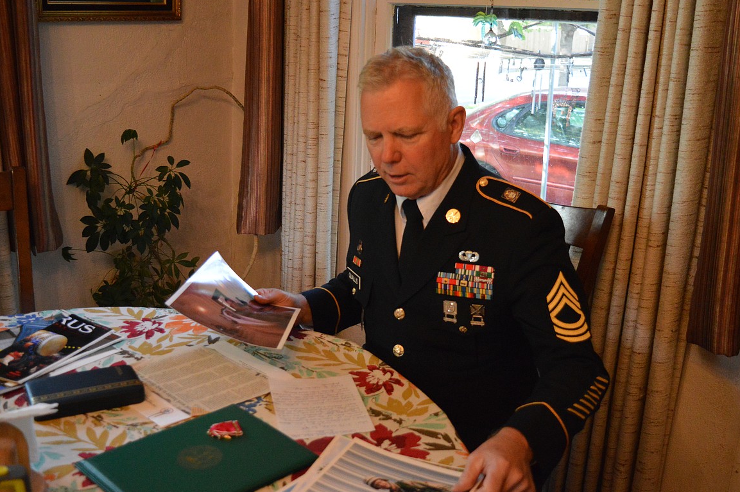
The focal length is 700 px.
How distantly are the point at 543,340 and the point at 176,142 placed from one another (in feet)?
6.16

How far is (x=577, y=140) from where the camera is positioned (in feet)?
7.42

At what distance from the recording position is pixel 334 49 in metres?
2.48

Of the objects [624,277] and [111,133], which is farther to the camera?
[111,133]

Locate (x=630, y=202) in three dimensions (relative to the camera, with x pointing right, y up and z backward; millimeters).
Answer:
(708, 119, -1894)

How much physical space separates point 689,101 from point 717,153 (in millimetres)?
162

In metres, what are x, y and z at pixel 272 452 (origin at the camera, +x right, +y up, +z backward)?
(-0.15, -0.32, -1.07)

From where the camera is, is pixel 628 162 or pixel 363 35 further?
pixel 363 35

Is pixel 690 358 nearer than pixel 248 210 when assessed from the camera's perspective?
Yes

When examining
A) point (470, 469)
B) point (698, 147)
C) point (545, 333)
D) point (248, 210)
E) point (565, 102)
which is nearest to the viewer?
point (470, 469)

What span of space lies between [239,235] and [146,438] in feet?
6.64

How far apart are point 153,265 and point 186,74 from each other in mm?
757

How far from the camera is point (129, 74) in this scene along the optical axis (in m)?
2.52

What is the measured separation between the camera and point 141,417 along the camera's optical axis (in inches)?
46.0

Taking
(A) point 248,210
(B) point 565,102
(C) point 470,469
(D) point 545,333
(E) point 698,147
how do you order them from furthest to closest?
(A) point 248,210
(B) point 565,102
(E) point 698,147
(D) point 545,333
(C) point 470,469

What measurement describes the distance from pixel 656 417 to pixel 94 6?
7.18ft

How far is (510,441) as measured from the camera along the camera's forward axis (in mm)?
1113

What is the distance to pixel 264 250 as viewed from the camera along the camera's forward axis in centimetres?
301

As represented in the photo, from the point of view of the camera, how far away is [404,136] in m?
1.44

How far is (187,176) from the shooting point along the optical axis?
9.23ft

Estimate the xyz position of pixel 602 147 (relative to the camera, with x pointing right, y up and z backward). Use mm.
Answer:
(648, 276, -1945)

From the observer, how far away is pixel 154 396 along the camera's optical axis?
124 centimetres

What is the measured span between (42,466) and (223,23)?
218 centimetres
